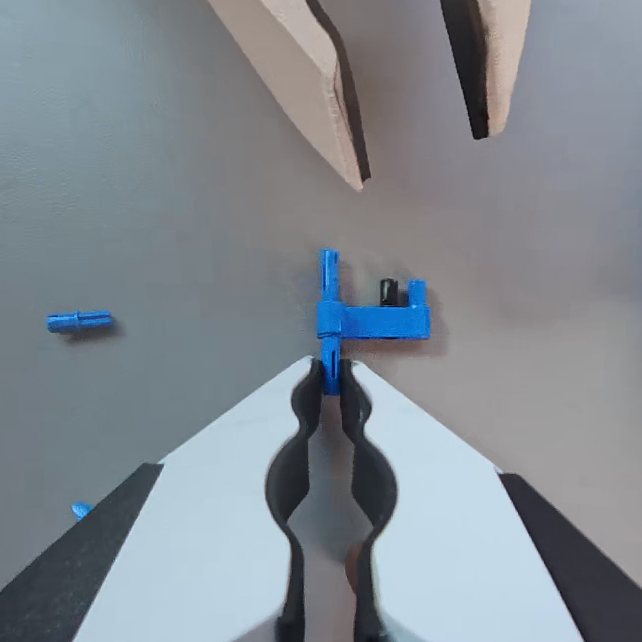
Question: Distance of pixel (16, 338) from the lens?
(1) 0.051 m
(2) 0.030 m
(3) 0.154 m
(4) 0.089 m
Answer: 3

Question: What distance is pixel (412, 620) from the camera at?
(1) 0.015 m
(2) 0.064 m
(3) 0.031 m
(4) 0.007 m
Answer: 2

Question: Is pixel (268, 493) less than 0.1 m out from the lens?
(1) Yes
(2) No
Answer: 1

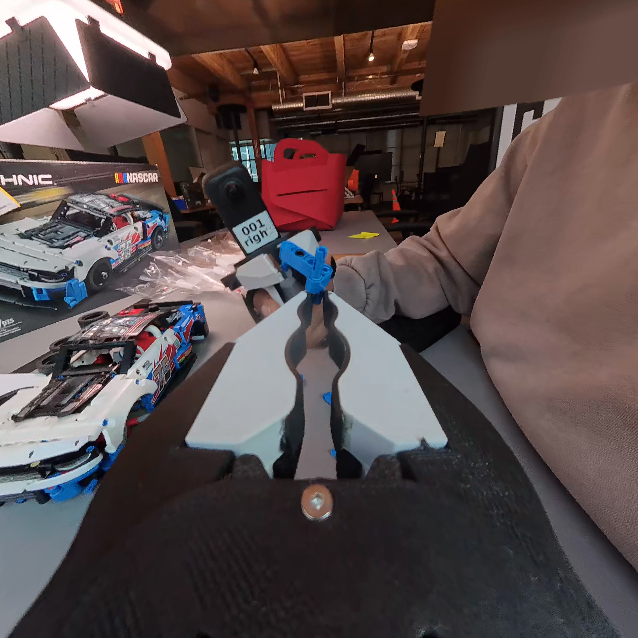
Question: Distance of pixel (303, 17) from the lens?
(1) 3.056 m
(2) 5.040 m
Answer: 1

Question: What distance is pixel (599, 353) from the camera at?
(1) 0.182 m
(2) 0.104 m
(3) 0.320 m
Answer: 1

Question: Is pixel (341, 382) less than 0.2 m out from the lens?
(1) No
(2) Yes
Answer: 2

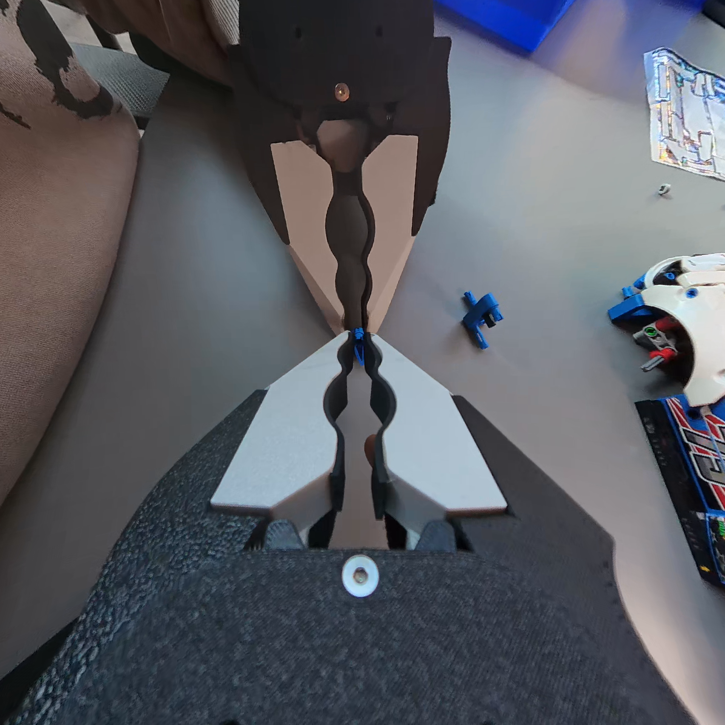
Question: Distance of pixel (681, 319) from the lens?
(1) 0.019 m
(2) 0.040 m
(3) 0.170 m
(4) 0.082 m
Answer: 3

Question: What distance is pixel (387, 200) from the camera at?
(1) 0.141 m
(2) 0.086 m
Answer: 1

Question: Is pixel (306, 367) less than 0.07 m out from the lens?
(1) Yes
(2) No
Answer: 2

